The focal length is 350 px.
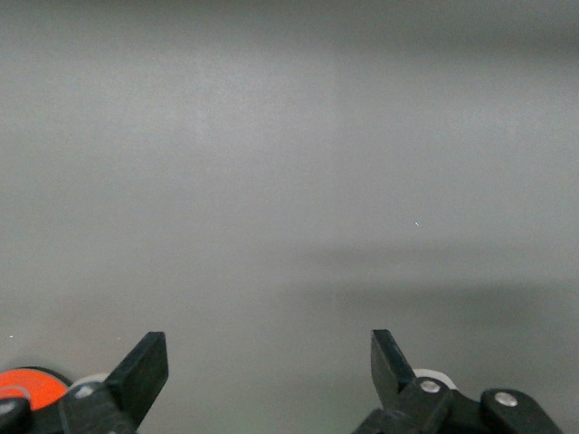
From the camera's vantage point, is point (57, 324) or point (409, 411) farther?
point (57, 324)

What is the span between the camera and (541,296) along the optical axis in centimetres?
60.7

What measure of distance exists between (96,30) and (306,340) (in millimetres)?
596

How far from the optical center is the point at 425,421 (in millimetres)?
87

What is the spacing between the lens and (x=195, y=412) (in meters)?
0.63

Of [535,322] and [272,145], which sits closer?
[272,145]

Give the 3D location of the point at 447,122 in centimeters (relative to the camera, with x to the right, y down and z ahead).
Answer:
(24.8, -15.7, 55.7)

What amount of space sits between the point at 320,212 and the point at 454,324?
1.019 feet

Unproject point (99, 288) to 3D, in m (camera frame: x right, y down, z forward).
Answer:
(-0.325, 0.115, 0.588)

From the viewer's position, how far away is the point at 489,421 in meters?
0.10

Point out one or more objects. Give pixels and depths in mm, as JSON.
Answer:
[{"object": "orange can", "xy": [23, 380], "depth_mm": 577}]

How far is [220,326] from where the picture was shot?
1.980 ft

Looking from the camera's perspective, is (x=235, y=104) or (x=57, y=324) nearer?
(x=235, y=104)

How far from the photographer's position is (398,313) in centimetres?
60.6

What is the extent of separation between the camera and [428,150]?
0.56m

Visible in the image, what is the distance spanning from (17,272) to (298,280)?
471 millimetres

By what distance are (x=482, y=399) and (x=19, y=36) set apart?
70.8 centimetres

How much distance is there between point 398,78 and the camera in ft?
1.79
